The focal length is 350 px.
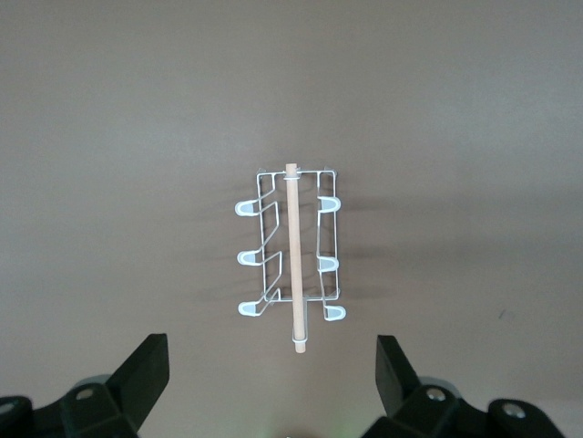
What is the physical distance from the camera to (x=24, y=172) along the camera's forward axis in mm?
623

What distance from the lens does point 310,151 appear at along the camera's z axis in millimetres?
596

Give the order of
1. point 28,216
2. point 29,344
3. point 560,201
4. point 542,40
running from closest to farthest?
1. point 542,40
2. point 560,201
3. point 28,216
4. point 29,344

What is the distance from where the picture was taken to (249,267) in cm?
63.5

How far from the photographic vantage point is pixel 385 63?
1.866ft

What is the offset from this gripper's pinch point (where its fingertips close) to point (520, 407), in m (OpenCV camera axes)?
(0.073, -0.011, -0.068)

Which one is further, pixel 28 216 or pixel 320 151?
pixel 28 216

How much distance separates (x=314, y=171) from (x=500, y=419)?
0.521 m

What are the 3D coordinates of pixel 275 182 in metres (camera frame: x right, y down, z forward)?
(-0.032, -0.070, 0.604)

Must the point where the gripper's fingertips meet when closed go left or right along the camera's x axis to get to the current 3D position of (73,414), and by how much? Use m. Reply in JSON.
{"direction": "left", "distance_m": 0.050}

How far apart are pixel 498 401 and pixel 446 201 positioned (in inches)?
21.41

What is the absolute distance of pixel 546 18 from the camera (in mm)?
549

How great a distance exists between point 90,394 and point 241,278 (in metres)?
0.539

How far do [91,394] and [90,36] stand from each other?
66.0cm

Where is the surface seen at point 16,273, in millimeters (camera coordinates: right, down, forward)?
(-519, 94, 654)

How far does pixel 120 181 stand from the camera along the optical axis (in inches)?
24.35

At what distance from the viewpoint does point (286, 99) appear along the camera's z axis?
584 mm

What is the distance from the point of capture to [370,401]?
66.7 cm

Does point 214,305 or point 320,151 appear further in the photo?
point 214,305

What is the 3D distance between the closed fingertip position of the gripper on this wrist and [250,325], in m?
0.509

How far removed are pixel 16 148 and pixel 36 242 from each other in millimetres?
170

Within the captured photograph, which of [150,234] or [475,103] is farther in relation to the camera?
[150,234]

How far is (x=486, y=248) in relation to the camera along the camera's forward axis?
2.006 feet

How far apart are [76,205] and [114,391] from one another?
620 mm

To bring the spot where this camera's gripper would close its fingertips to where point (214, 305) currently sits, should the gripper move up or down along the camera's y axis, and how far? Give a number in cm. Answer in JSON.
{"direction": "down", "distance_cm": 8.9}

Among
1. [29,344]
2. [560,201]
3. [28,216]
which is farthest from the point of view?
[29,344]

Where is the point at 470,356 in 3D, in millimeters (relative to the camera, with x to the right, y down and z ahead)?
(324, 245, 644)
